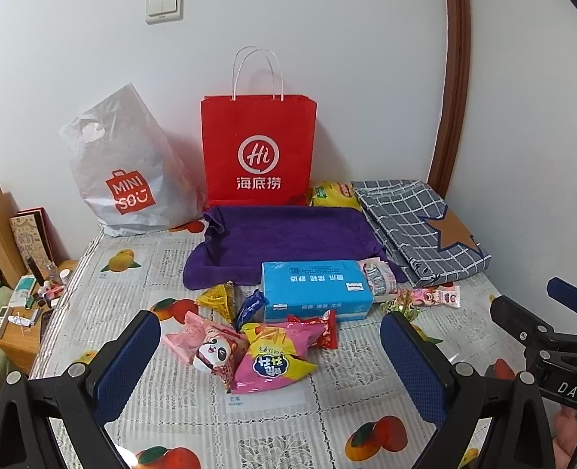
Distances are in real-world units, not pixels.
Next, the distance between pixel (449,256) and pixel (302,192). No need to be exact.
~0.36 metres
Now determine: pixel (224,122) or pixel (302,192), which is farther from the camera?
pixel (302,192)
Tell me how far into the scene pixel (449,256) sits, measured from the camera. No need to be exact.
~0.51 metres
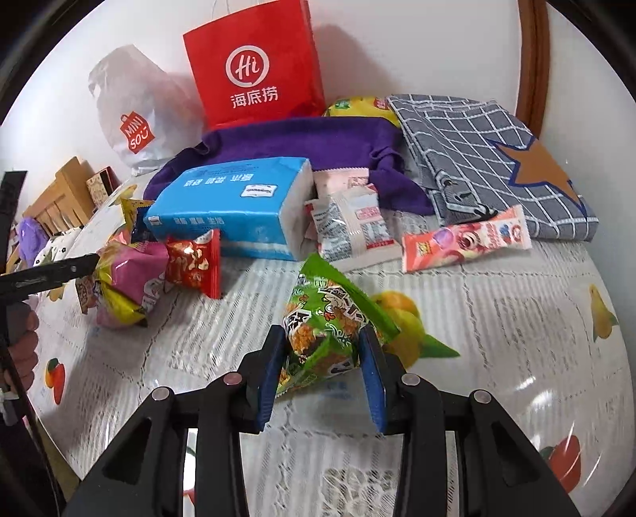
Next, the distance between pixel (210,309) and pixel (212,355). No need to be exact.
~0.04 metres
Now determine: pixel (427,361) or pixel (508,131), which is farther from the camera?
pixel (508,131)
Tell me how far into the scene pixel (210,309) sits, measured from the camera. No need to be exact.
~0.18 metres
